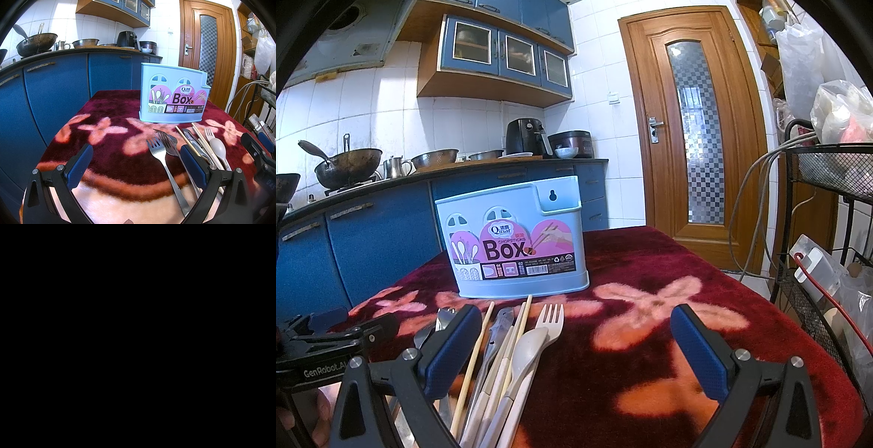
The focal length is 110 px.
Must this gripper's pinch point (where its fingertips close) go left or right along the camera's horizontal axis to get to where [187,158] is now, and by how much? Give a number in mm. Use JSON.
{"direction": "right", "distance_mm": 47}

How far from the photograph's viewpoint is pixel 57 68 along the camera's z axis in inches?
14.45

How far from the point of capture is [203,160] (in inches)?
2.77

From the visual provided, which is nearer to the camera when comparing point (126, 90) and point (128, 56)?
point (126, 90)

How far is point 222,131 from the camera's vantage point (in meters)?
0.216

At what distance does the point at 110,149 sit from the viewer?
0.164m

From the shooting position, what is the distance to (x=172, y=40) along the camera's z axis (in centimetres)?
122.5

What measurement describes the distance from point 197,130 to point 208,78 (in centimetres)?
144.8

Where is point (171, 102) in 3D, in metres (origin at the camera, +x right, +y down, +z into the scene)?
(0.079, -0.029, 0.237)

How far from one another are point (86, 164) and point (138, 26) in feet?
6.304

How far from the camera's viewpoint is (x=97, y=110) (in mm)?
301

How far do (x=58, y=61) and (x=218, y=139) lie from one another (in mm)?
658

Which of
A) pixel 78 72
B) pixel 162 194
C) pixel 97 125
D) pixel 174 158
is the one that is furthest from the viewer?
pixel 78 72

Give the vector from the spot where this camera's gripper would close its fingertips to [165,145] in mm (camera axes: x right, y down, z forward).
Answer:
(50, 20, 45)

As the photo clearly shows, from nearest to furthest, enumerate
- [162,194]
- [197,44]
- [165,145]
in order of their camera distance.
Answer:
[162,194] < [165,145] < [197,44]

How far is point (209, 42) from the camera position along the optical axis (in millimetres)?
965

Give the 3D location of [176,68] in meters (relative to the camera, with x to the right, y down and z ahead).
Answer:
(0.084, -0.100, 0.200)

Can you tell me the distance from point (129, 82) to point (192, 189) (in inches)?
37.85

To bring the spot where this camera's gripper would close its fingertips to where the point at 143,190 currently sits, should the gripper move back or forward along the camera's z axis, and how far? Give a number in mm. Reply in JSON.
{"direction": "back", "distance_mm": 25}

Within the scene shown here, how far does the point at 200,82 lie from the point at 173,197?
244 millimetres

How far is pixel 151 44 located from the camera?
1.216 meters

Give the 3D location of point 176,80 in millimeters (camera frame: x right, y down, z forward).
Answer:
(86, -75, 213)

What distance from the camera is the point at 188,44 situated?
3.714 ft

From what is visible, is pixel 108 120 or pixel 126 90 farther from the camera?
pixel 126 90

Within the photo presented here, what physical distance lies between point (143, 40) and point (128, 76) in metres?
1.038

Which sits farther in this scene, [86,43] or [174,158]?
[86,43]

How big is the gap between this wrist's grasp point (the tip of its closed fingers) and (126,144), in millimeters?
55
